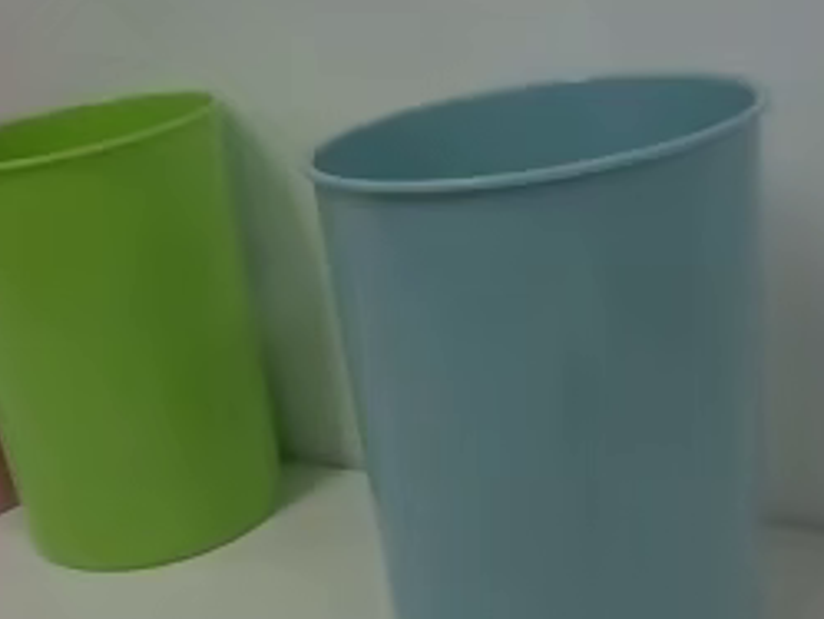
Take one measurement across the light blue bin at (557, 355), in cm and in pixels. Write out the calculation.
Actual size ~ 14.2 cm
Edges: (359, 410), (756, 410)
Size in pixels = 756 - 359 = 397 px
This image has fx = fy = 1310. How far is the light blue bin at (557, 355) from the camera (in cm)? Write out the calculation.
Distance from the camera = focal length * actual size / size in pixels = 1310 * 14.2 / 397 = 46.9 cm
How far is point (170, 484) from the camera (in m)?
0.684
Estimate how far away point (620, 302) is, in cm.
41.8
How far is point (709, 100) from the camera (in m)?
0.485
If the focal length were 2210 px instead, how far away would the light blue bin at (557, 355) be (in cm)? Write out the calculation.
Distance from the camera = focal length * actual size / size in pixels = 2210 * 14.2 / 397 = 79.0 cm
